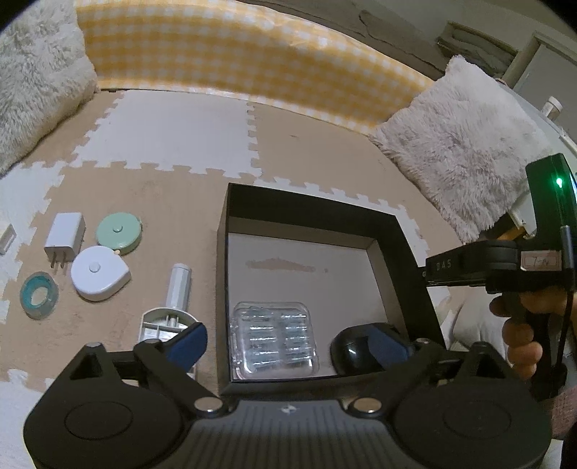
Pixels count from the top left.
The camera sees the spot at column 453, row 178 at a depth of 463 mm.
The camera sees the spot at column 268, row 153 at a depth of 413 mm.
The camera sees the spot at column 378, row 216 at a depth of 299 mm.
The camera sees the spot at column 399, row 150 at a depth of 547 mm.
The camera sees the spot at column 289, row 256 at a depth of 298 mm.
